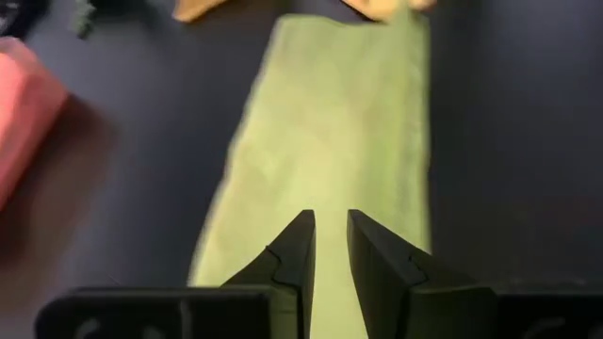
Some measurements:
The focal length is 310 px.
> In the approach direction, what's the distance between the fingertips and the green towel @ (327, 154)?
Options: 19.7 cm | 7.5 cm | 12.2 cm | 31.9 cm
12.2 cm
